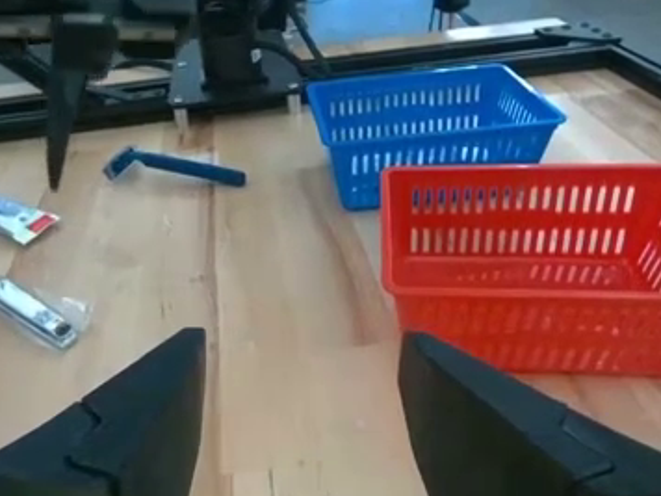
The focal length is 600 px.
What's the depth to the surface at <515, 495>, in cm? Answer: Depth: 7.2cm.
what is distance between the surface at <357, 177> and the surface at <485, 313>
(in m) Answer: I'd say 0.154m.
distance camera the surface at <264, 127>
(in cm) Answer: About 54.0cm.
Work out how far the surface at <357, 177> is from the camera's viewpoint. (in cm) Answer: It's roughly 39.9cm from the lens.
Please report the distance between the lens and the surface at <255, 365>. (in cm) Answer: The camera is 30.2cm from the surface at <255, 365>.
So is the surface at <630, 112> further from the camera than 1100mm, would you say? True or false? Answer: false
